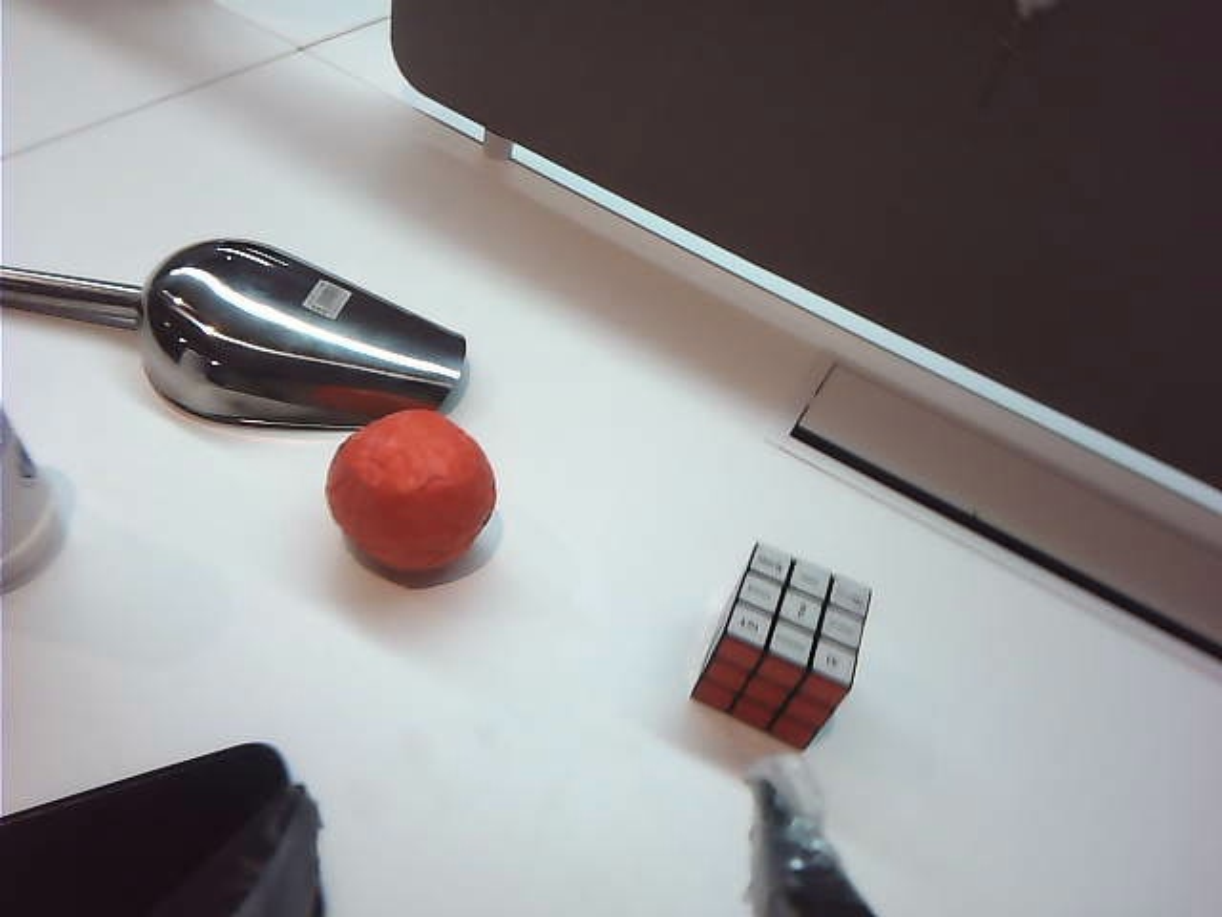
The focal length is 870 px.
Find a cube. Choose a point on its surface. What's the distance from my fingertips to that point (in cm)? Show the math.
Where the fingertips would meet: at (540, 794), depth ≈ 9.6 cm
Cube: at (778, 669), depth ≈ 36.9 cm
Ahead = object depth - fingertip depth = 36.9 - 9.6 = 27.3 cm
Right of the fingertips ≈ 7.5 cm
Down from the fingertips ≈ 5.4 cm
Total distance = sqrt(ahead^2 + right^2 + down^2) = sqrt(27.3^2 + 7.5^2 + 5.4^2) = 28.8 cm
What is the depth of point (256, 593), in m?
0.394
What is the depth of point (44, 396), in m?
0.442
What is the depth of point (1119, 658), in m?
0.480
